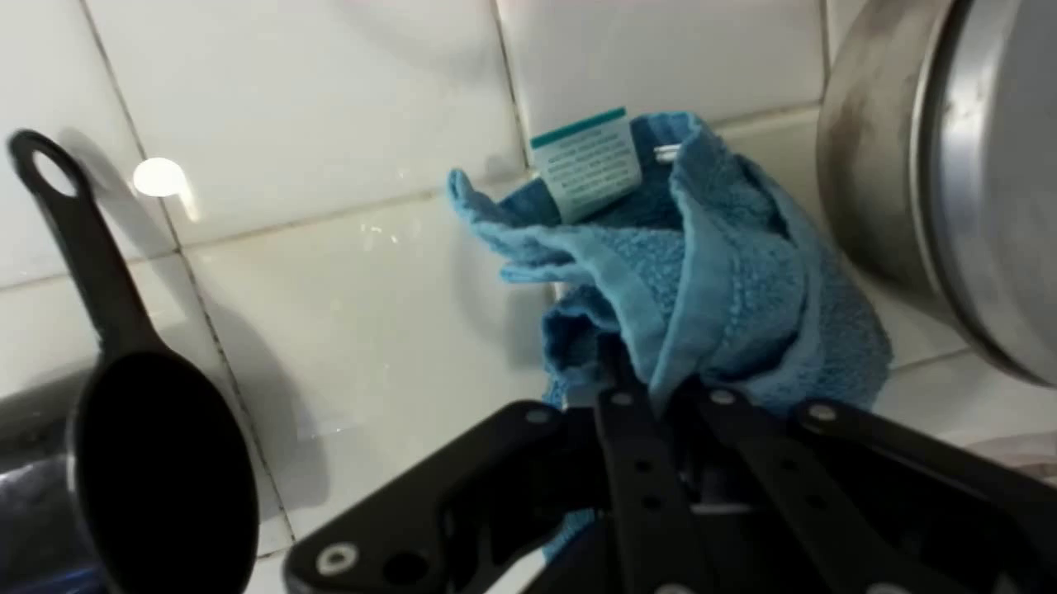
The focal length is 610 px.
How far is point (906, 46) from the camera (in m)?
0.169
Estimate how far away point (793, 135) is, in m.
0.215
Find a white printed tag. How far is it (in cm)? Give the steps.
Position in the image: (585, 157)
Endpoints: (545, 182), (635, 150)
Span in the image = sqrt((635 - 545)^2 + (182 - 150)^2) = 96 px
Physical span ≈ 2.8 cm
Depth = focal length * physical span / span in the image = 610 * 2.8 / 96 = 17.8 cm
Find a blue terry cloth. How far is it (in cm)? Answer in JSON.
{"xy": [699, 266], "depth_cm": 13.7}
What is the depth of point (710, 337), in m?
0.138
